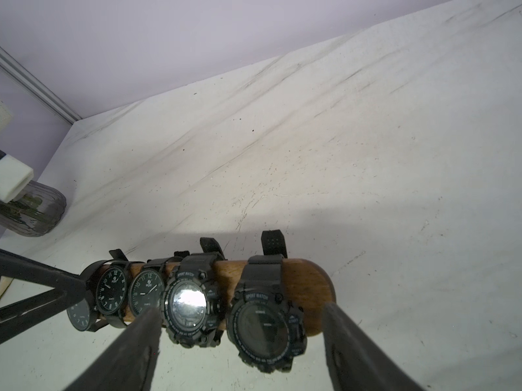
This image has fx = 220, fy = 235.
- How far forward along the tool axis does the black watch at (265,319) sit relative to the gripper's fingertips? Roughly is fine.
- 3 centimeters.
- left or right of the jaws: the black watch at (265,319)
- Right, as far as I can tell.
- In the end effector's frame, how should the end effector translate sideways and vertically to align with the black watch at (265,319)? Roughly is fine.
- Go 2 centimeters right and 4 centimeters down.
